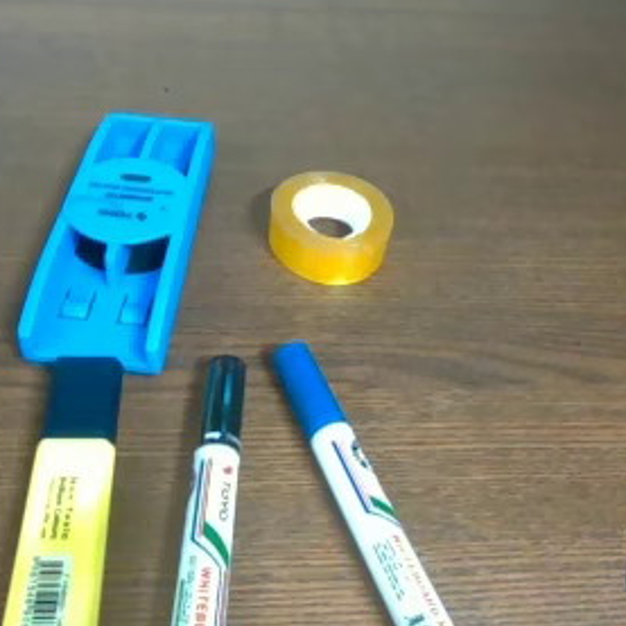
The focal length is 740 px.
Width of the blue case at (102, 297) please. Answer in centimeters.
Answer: approx. 5.6 centimeters
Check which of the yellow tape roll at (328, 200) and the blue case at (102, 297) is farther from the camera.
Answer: the yellow tape roll
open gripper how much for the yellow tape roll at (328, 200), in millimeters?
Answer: approx. 53 millimeters
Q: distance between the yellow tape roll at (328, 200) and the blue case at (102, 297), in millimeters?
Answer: approx. 112 millimeters
